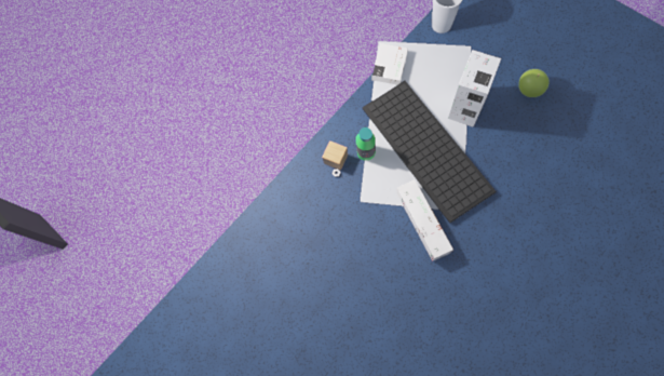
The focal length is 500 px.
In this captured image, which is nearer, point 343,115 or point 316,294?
point 316,294

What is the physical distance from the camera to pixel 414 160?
119.4cm

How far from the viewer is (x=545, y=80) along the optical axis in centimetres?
119.1

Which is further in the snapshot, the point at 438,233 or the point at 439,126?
the point at 439,126

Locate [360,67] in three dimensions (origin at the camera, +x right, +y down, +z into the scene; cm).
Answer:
(13.0, -55.4, 232.0)

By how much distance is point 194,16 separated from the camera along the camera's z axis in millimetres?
2482

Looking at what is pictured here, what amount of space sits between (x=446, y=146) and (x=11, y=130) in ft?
7.07

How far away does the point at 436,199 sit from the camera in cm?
116.3

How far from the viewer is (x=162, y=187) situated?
220.8cm

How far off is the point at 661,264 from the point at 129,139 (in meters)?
2.08

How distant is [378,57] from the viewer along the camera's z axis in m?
1.28

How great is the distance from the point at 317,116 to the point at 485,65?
123.2 cm

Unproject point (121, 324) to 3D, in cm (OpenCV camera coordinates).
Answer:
(-86.8, 56.4, 203.0)

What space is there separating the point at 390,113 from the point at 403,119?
3.5 centimetres

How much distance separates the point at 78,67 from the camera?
8.014 feet

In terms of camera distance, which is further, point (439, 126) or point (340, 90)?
point (340, 90)

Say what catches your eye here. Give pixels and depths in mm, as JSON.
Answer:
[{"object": "block", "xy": [335, 156], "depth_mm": 1184}, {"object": "keyboard", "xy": [429, 151], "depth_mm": 1198}, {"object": "cup", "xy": [445, 14], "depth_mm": 1235}, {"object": "box", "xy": [473, 88], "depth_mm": 1078}]

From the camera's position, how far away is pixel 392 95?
125.2cm
